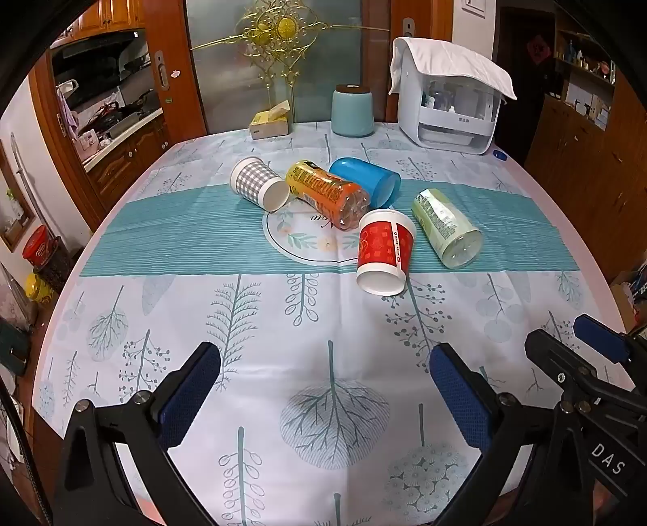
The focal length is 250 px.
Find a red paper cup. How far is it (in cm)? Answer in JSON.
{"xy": [384, 251], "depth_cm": 24.4}
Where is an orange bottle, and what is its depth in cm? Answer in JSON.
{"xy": [327, 194], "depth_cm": 31.4}
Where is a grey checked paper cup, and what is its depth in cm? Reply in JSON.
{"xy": [259, 184], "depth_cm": 33.6}
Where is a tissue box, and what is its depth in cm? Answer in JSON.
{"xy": [268, 121], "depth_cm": 55.4}
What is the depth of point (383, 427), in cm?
18.8
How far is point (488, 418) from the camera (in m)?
0.056
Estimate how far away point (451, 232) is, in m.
0.261
